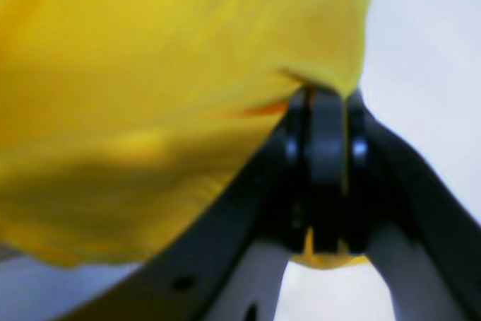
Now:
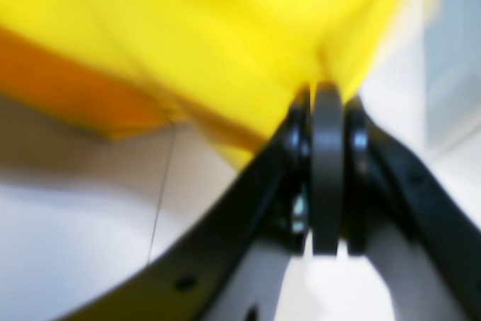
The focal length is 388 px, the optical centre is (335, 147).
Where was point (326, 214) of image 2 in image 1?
on the gripper
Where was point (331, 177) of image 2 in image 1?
moved
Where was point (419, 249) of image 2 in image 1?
on the gripper
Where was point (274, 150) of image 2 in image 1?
on the gripper
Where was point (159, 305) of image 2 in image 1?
on the gripper
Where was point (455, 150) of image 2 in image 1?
out of view
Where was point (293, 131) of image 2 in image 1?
on the gripper
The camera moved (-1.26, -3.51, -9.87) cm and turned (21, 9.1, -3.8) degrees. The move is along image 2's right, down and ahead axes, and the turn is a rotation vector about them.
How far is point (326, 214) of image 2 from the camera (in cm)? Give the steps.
Match in image 1: it moves with the camera, so can't triangulate
Depth by eye ≈ 9.4 cm
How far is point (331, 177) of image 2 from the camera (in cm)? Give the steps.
Match in image 1: it moved, so can't triangulate
Depth by eye ≈ 9.2 cm
